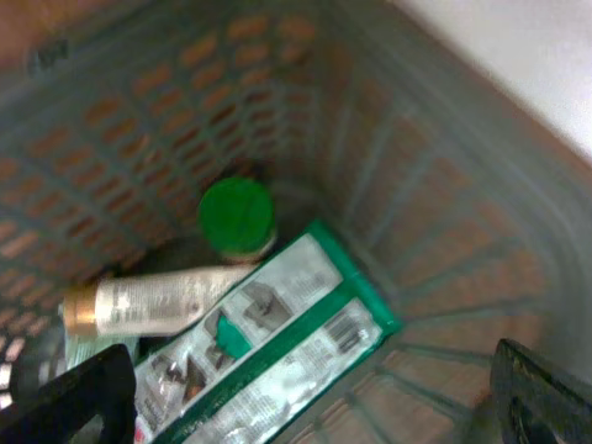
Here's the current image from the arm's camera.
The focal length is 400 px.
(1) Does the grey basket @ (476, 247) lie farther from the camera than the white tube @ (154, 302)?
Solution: no
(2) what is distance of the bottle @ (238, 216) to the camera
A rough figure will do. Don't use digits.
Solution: three hundred sixty-seven millimetres
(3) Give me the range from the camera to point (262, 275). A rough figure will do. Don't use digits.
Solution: three hundred ninety-one millimetres
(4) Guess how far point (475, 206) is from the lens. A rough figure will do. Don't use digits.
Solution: two hundred twenty-four millimetres
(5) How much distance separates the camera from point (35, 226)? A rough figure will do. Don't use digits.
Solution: two hundred ninety-two millimetres
